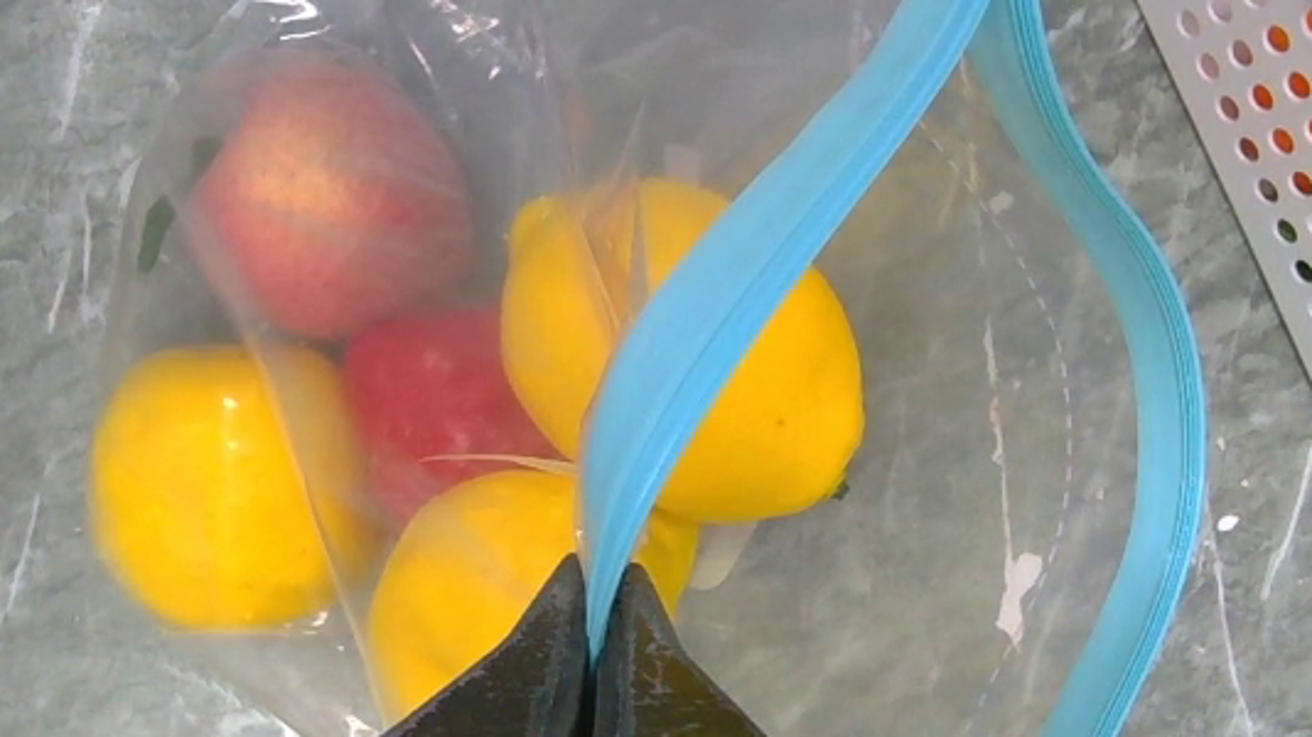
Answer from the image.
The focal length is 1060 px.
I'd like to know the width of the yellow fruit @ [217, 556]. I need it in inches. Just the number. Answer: 2.6
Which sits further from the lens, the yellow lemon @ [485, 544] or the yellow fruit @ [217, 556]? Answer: yellow fruit
